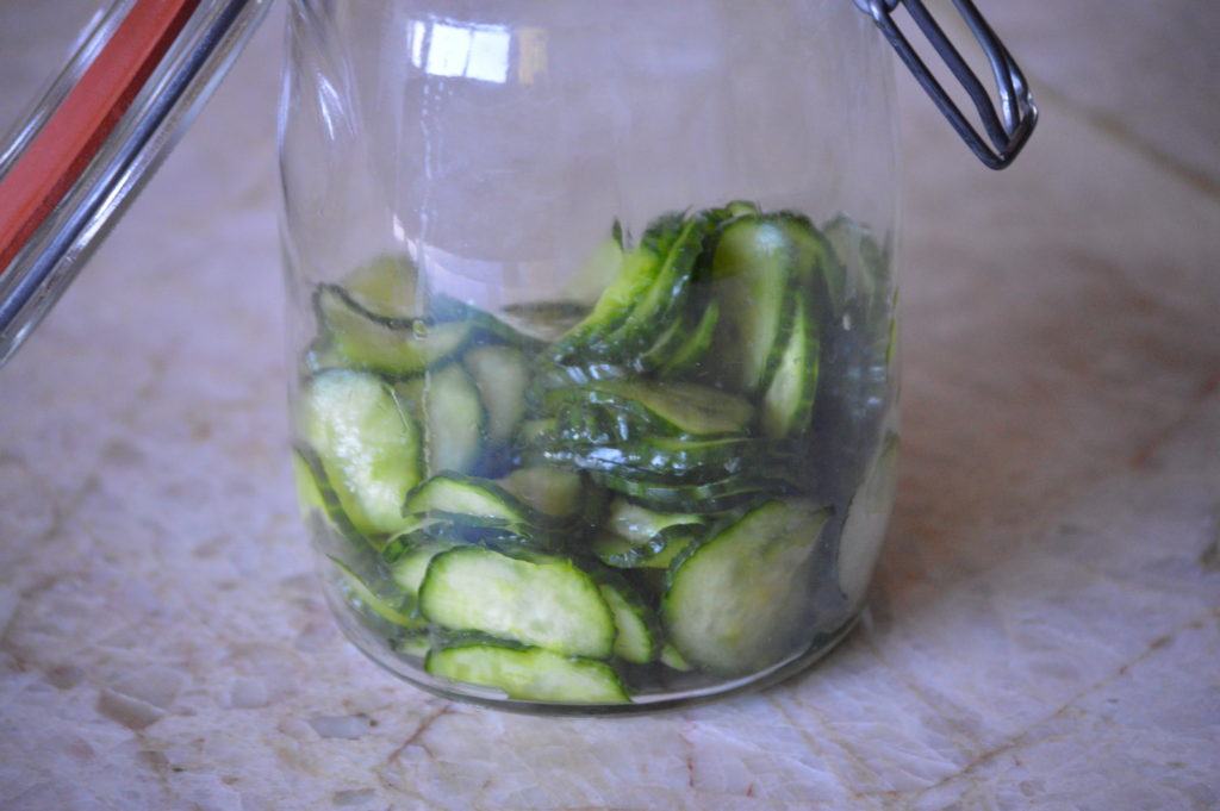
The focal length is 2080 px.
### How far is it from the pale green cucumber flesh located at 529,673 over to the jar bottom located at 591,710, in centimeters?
1.6 centimeters

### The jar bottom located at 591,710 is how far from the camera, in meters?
0.365 meters

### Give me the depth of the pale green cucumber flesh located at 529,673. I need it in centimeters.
35.6 centimeters

